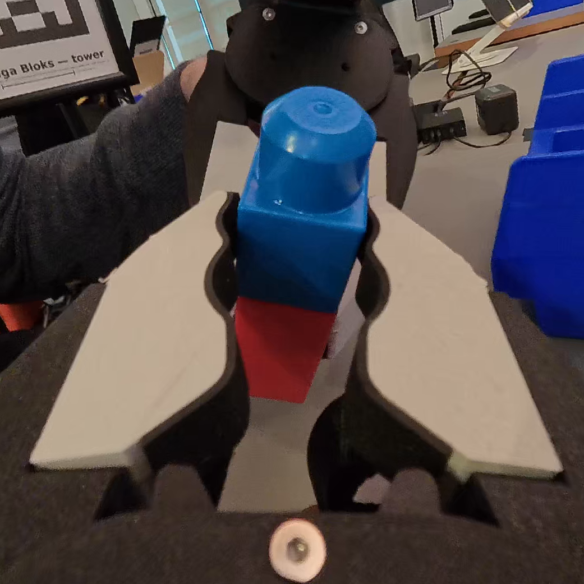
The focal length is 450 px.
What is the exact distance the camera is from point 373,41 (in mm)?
184

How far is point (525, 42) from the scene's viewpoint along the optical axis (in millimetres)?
1315

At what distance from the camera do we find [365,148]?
0.098m

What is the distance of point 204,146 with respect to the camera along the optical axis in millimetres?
179

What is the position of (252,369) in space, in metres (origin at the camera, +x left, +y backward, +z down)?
(0.013, -0.160, 0.025)

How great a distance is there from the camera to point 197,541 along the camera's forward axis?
0.175 ft

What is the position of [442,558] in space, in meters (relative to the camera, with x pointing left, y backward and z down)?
(-0.016, -0.052, 0.028)

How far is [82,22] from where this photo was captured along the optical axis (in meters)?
0.640

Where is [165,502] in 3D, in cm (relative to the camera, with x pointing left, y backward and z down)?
(1.6, -6.0, 2.5)

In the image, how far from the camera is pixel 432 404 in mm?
72

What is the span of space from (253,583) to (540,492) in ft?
0.126

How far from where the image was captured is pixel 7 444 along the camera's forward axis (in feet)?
0.217

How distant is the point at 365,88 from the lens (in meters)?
0.182
